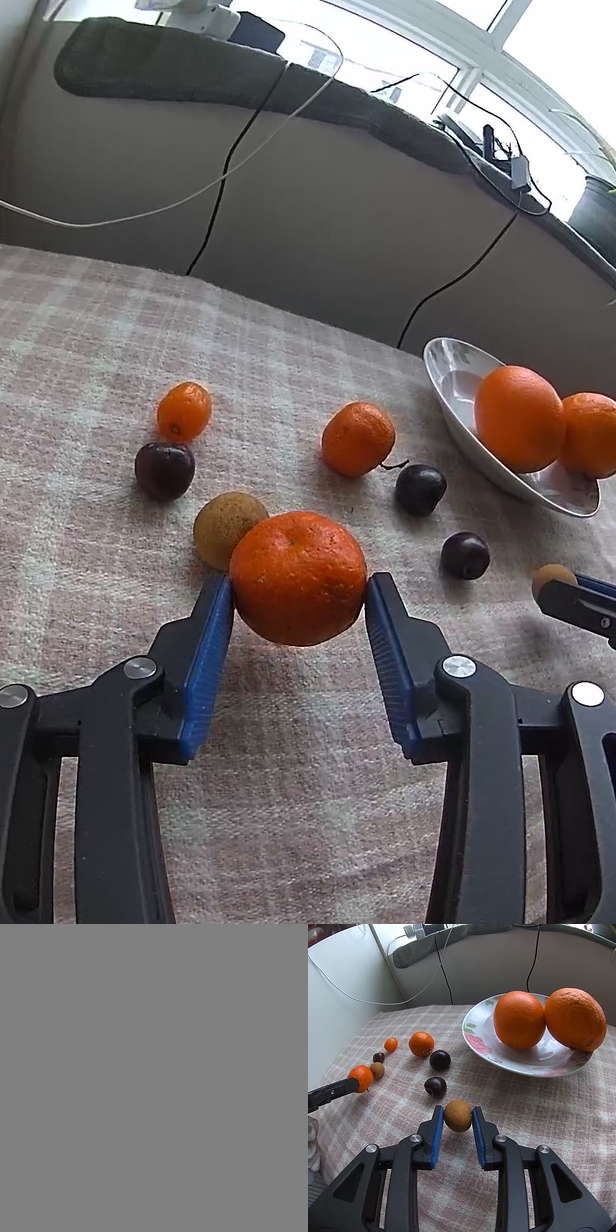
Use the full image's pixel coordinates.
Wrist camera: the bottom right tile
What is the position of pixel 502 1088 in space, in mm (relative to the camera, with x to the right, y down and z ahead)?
(44, 12, 152)

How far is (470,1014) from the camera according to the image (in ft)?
0.646

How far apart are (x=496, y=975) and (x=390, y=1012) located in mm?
338

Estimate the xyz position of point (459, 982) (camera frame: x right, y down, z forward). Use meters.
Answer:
(-0.005, -0.282, 0.365)

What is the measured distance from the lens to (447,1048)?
211mm

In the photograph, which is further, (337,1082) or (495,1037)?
(495,1037)

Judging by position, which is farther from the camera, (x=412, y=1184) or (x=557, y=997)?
(x=557, y=997)

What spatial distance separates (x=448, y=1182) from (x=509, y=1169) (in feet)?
0.255

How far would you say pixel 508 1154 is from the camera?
6.5cm

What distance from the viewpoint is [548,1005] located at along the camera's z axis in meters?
0.112

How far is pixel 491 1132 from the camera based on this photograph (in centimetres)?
8.8

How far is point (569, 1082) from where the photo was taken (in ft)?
0.438

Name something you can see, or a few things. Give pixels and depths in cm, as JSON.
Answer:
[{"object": "smaller mandarin", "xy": [421, 1043], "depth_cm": 19.2}, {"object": "flowered plate", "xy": [474, 1028], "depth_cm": 18.5}, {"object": "kumquat", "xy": [390, 1044], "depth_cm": 24.0}, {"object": "small brown round fruit", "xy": [458, 1119], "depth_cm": 11.0}]

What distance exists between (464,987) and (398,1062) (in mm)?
308

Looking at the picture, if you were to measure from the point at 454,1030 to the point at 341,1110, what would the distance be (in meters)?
0.247

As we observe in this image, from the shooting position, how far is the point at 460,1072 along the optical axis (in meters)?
0.181

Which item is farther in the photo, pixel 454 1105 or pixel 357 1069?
pixel 357 1069

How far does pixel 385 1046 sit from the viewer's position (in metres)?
0.242
